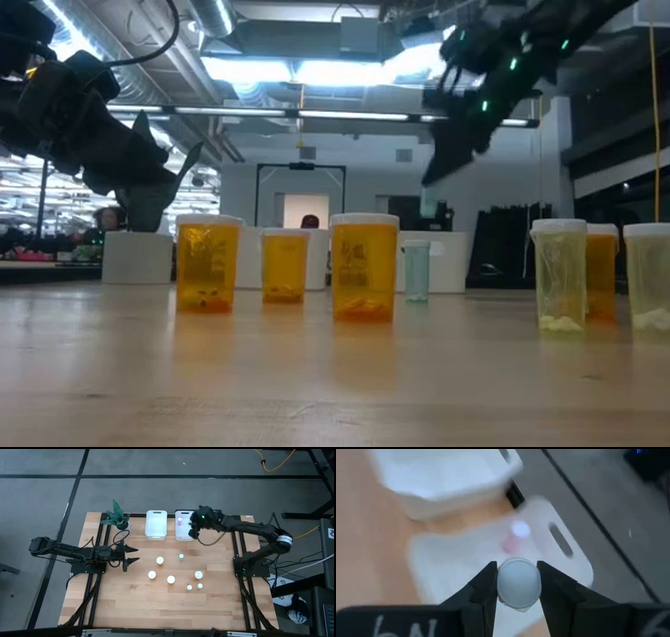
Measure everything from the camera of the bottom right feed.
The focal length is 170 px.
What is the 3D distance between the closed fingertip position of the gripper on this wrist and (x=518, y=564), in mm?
19

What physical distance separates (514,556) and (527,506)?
0.09m

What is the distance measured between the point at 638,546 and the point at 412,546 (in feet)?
6.19

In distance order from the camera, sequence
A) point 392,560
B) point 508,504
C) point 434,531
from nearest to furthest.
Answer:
point 392,560 → point 434,531 → point 508,504

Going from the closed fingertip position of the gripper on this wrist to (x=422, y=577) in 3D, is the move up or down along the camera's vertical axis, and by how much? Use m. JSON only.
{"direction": "down", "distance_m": 0.029}

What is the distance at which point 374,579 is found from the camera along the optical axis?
21.9cm

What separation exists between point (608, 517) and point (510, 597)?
1.82 meters

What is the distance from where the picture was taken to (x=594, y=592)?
67 mm

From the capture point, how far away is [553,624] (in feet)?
0.26

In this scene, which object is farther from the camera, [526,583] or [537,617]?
[537,617]

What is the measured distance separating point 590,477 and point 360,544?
6.640ft

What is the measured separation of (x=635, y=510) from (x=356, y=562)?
2.21 m

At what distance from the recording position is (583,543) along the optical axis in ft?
4.58

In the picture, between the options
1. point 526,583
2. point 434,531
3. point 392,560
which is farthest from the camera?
point 434,531

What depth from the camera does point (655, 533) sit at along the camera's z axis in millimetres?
1661

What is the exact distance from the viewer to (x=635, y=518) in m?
1.69

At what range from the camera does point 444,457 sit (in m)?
0.33

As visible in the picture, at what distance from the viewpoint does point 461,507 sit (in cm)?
28.5

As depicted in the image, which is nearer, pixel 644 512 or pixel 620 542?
pixel 620 542

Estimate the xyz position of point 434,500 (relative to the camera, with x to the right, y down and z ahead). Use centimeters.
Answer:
(-9.2, -5.9, 23.2)

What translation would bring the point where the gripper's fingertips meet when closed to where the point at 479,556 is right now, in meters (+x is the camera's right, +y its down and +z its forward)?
(-0.046, 0.002, 0.158)

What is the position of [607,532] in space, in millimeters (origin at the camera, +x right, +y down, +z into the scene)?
(947, -100, 1509)

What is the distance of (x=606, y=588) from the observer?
127.1cm

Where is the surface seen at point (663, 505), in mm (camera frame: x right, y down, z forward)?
(1812, -425, 1891)

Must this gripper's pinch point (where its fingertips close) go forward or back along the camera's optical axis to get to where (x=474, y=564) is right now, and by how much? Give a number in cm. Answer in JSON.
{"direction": "forward", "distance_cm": 15.1}

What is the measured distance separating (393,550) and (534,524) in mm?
214

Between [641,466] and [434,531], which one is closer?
[434,531]
